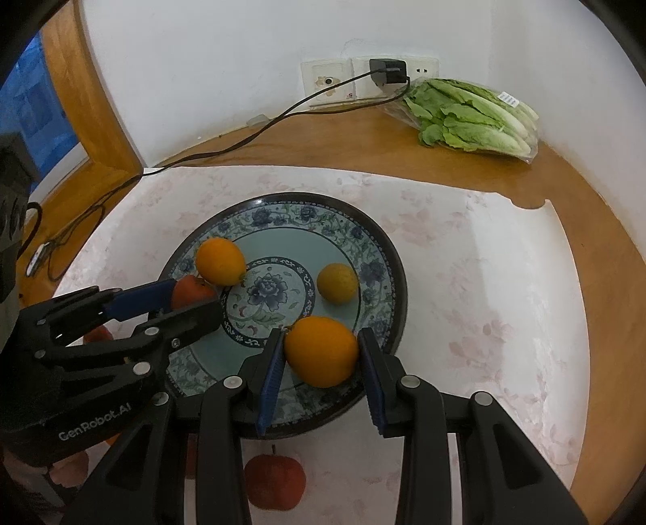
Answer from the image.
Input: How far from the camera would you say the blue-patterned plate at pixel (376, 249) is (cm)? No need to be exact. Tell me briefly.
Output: The camera is separated from the blue-patterned plate at pixel (376, 249) by 16 cm.
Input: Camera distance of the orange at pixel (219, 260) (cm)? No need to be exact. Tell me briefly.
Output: Seen from the camera, the orange at pixel (219, 260) lies at a depth of 15 cm.
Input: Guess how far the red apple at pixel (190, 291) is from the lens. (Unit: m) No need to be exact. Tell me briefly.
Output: Looking through the camera, the red apple at pixel (190, 291) is about 0.14 m away.
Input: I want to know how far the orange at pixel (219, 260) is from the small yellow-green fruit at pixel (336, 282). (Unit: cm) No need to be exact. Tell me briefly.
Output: The orange at pixel (219, 260) and the small yellow-green fruit at pixel (336, 282) are 8 cm apart.
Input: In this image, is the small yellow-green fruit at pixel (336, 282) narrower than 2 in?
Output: yes
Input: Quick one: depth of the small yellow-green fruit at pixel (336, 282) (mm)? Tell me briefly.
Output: Along the camera's viewing axis, the small yellow-green fruit at pixel (336, 282) is 141 mm out.
